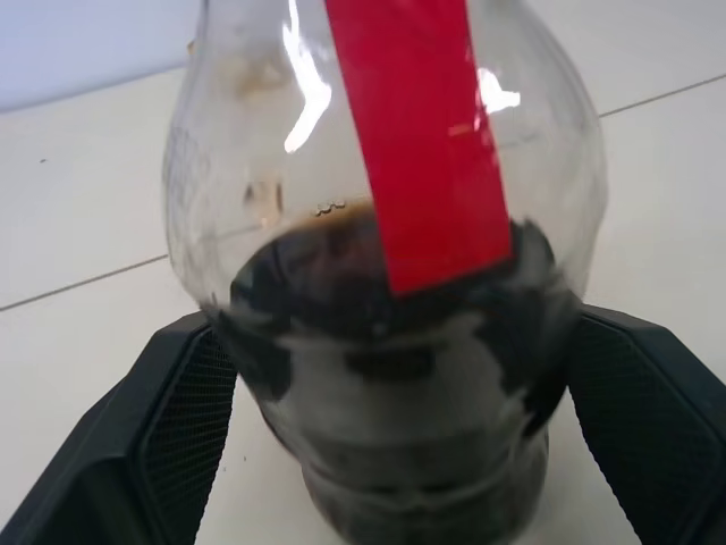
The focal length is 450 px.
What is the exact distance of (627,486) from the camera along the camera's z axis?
0.071 meters

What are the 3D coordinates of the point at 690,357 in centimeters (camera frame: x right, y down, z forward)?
(5.0, 1.2, 6.7)

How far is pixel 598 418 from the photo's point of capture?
78mm

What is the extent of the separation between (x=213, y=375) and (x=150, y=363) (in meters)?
0.012

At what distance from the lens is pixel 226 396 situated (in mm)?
83

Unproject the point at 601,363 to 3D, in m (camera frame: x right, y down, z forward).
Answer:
(0.042, 0.016, 0.078)

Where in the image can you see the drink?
(387, 386)

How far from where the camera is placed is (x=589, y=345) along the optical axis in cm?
8.2

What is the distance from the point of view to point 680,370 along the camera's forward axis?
0.065 meters

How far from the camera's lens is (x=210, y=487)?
7.5 cm

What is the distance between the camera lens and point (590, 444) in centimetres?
8.0

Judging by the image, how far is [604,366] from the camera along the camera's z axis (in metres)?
0.077
